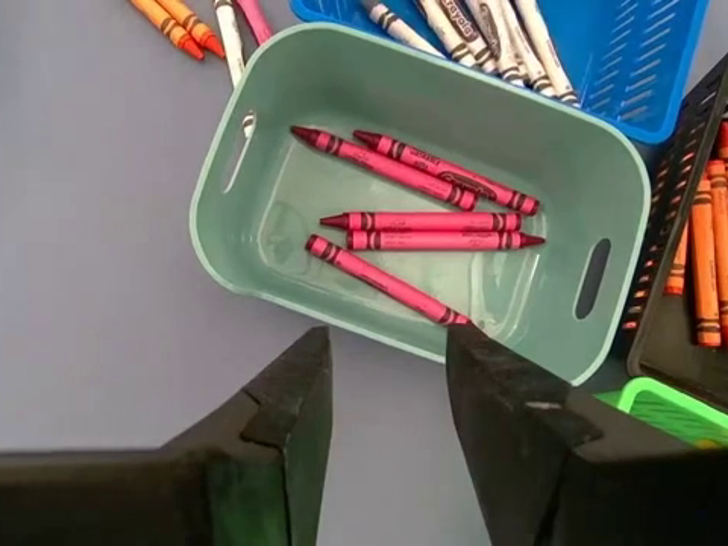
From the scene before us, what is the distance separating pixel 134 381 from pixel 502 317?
17.0cm

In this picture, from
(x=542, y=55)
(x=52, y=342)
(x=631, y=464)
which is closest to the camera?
(x=631, y=464)

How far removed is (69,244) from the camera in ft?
0.73

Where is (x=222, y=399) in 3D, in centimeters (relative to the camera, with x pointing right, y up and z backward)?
(-6.4, -5.7, -22.2)

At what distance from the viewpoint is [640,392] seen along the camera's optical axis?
7.13 inches

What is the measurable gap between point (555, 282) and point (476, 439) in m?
0.15

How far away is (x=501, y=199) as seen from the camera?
23.1cm

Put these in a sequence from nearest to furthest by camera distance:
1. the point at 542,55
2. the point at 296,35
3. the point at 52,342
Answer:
the point at 296,35 → the point at 52,342 → the point at 542,55

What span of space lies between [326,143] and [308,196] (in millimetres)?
25

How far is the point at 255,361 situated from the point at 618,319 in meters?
0.15

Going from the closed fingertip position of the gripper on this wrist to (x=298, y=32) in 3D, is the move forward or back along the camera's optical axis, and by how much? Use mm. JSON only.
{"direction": "forward", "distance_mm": 68}

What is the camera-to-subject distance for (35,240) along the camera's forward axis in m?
0.22

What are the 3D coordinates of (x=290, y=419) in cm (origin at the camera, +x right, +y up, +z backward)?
(-1.0, -2.0, -6.6)

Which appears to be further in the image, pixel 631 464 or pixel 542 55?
pixel 542 55

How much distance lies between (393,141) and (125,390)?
0.17 metres

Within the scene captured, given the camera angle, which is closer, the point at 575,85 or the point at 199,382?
the point at 199,382

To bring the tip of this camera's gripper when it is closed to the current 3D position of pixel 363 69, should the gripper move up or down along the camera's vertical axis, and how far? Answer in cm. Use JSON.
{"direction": "up", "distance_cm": 9.9}

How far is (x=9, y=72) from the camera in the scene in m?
0.23

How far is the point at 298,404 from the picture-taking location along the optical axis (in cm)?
7.0

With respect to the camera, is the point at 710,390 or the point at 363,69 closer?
the point at 363,69

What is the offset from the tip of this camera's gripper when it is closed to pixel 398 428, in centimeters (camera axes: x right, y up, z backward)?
(0.9, -5.2, -11.7)

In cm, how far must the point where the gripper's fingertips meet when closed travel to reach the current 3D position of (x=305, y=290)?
11.6

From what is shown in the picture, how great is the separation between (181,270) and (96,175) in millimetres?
61

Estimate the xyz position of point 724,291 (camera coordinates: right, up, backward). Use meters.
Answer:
(0.167, -0.009, -0.235)

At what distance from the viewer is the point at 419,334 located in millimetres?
220

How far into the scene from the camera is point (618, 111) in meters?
0.22

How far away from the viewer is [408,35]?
23.4 cm
